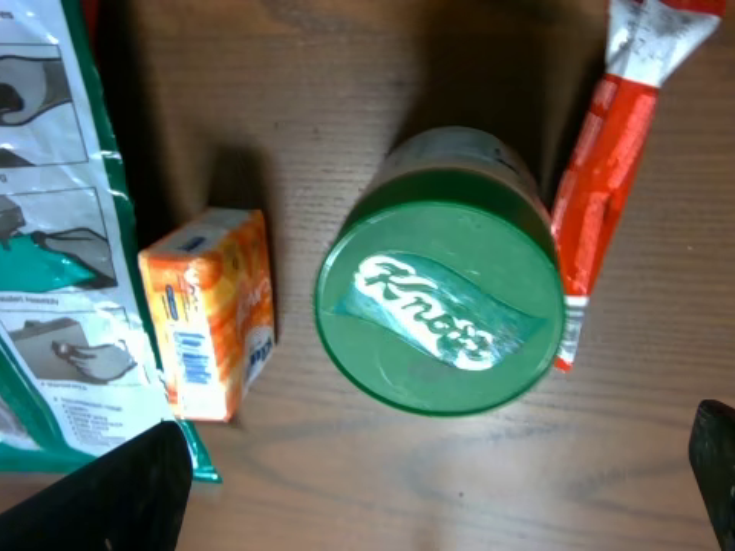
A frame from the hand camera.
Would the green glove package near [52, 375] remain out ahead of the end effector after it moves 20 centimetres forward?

no

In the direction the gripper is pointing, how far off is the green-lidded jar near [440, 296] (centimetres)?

3.9 centimetres

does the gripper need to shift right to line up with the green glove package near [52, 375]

no

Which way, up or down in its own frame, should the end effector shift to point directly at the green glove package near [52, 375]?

down

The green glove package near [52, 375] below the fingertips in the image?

no

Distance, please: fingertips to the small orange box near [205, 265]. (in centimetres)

11.5 centimetres

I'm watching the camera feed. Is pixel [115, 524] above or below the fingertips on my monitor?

below

